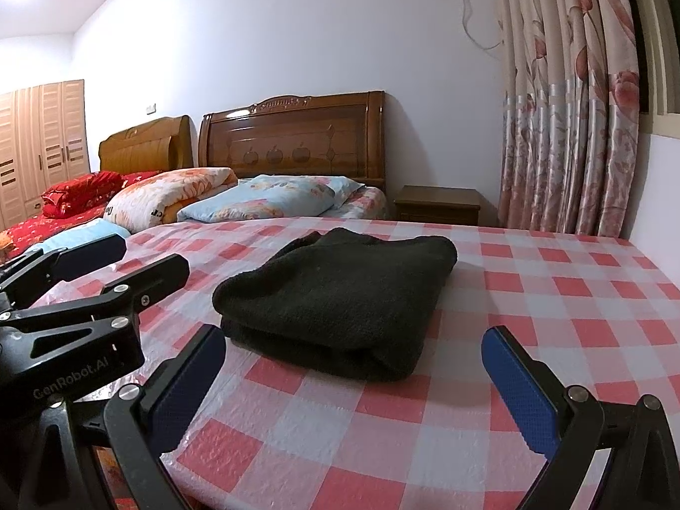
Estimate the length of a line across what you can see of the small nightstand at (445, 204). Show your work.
Actual size ~ 46.0 cm
Endpoints: (394, 202), (480, 207)
Size in the image = sqrt((480 - 394)**2 + (207 - 202)**2) = 86 px
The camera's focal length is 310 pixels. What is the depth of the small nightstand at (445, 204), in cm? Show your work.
Depth = focal length * actual size / size in the image = 310 * 46.0 / 86 = 165.8 cm
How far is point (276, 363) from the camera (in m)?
0.271
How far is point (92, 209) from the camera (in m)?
1.647
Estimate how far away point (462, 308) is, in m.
0.340
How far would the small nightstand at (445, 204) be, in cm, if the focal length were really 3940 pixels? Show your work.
Depth = focal length * actual size / size in the image = 3940 * 46.0 / 86 = 2107.4 cm
